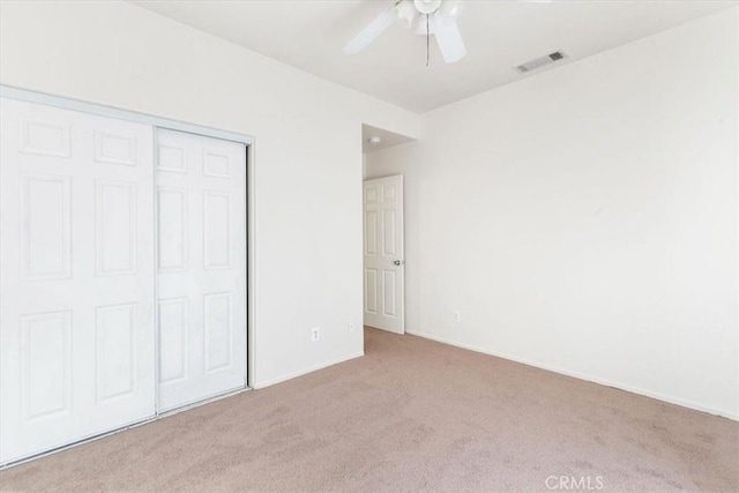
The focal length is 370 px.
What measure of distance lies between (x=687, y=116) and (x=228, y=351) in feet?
12.3

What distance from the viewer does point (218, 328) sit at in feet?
9.09

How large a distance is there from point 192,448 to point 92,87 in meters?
2.17

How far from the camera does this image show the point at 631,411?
8.21 feet

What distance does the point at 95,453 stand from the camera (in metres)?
2.01

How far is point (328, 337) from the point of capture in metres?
3.41

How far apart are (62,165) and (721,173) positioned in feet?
13.4

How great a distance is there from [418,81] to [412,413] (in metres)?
2.85

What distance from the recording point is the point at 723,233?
2.42 m

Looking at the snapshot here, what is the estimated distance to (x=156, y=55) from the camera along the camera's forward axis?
2387 mm

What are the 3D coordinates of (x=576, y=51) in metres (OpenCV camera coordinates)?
(1.64, -1.55, 2.89)

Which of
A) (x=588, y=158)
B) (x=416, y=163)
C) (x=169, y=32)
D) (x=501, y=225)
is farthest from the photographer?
(x=416, y=163)

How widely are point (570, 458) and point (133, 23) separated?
11.9 feet

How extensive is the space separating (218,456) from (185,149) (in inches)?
78.1

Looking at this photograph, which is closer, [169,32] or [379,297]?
[169,32]

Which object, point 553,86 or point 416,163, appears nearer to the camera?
point 553,86

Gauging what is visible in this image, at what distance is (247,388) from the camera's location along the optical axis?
113 inches

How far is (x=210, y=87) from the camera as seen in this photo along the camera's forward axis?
8.65 feet

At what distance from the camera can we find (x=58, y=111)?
6.77 feet

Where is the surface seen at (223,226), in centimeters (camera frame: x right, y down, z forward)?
(-111, -15, 278)

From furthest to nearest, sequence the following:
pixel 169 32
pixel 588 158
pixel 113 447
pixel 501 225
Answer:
1. pixel 501 225
2. pixel 588 158
3. pixel 169 32
4. pixel 113 447

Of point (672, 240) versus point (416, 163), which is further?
point (416, 163)

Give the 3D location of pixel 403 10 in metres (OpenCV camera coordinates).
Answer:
(0.19, -1.29, 2.00)
